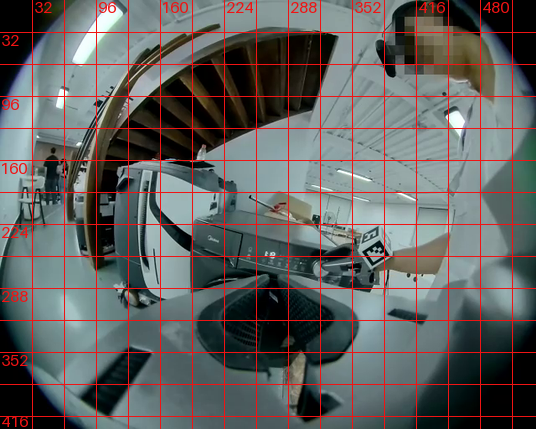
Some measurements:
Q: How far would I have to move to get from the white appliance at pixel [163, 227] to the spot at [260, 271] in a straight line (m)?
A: around 0.57 m
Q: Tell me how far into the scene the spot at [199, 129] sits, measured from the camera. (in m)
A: around 1.22 m
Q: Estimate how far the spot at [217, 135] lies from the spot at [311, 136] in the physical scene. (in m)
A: around 1.52 m
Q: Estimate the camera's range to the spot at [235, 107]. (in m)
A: around 1.11 m
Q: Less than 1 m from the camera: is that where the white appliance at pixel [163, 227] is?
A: yes
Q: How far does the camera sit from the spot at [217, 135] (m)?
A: around 1.57 m
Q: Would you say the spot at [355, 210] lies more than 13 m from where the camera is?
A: no
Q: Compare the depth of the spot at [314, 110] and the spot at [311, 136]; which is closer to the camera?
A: the spot at [314, 110]
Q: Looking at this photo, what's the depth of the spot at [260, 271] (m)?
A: around 0.41 m
